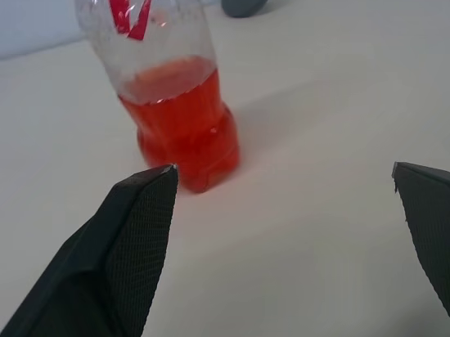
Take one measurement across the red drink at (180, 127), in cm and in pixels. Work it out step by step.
Real size ≈ 6.0 cm
Edge pixels: (139, 145), (228, 108)
Size in the image = √((228 - 139)² + (145 - 108)²) = 96 px
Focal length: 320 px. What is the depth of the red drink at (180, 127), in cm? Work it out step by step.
Distance = focal length × real size / size in the image = 320 × 6.0 / 96 = 20.0 cm
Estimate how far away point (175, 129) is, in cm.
18.2
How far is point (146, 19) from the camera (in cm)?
14.6
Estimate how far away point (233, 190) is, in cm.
22.0
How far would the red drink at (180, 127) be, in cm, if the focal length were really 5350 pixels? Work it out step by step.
Distance = focal length × real size / size in the image = 5350 × 6.0 / 96 = 334.4 cm
